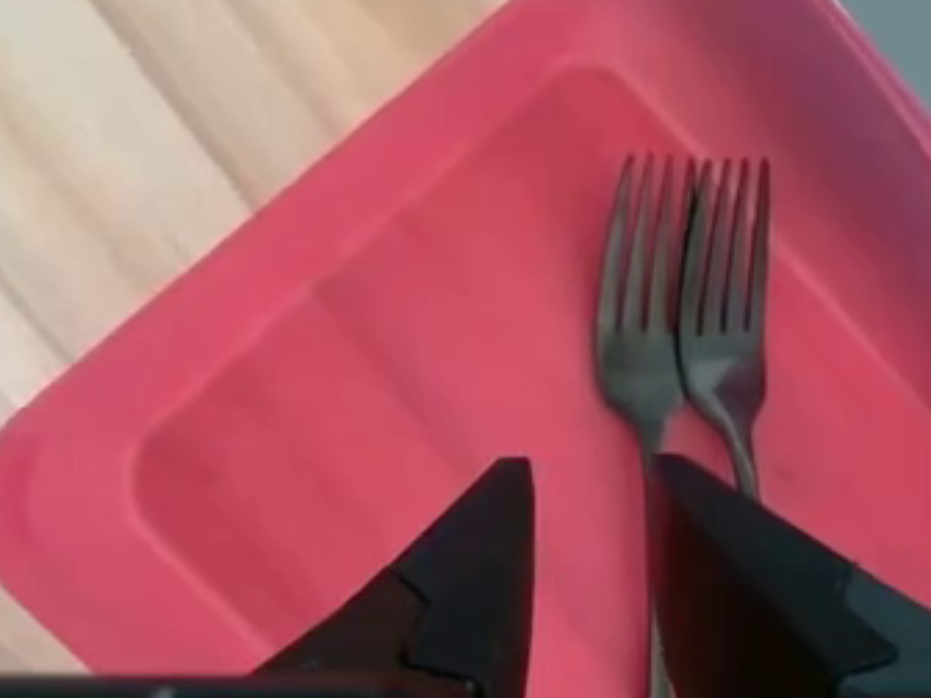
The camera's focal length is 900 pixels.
Forward distance along the tool axis, fingertips to the red tray seen at 328,386?
[1] 0.103 meters [2] 0.145 meters
[1] 0.103 meters

